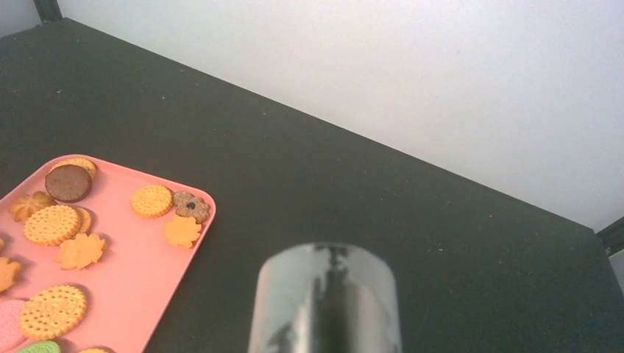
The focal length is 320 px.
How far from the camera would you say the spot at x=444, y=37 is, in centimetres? 46.5 cm
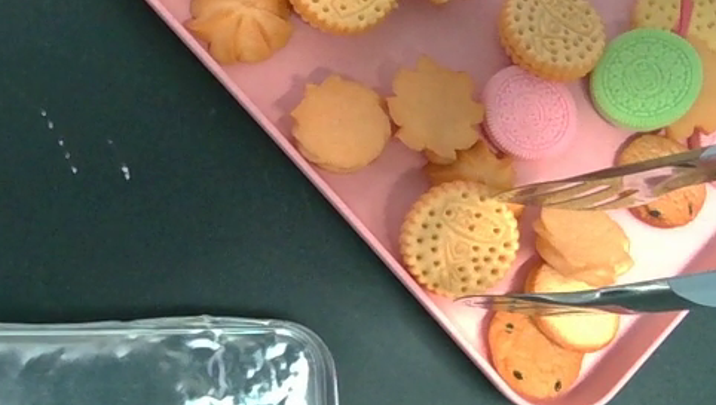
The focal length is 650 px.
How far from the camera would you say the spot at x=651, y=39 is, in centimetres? 30.4 cm
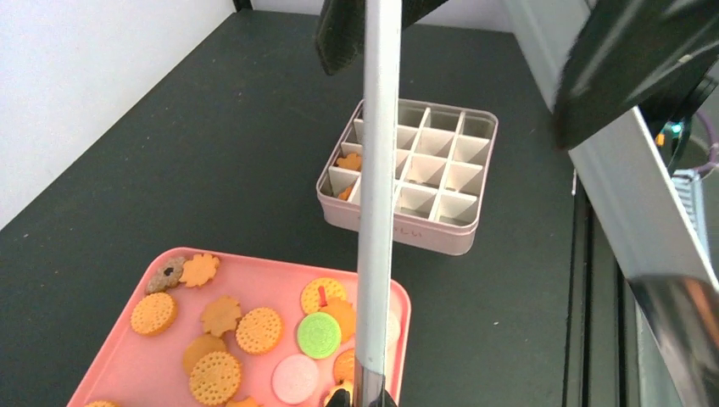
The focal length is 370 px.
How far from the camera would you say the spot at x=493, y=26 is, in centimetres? 70.1 cm
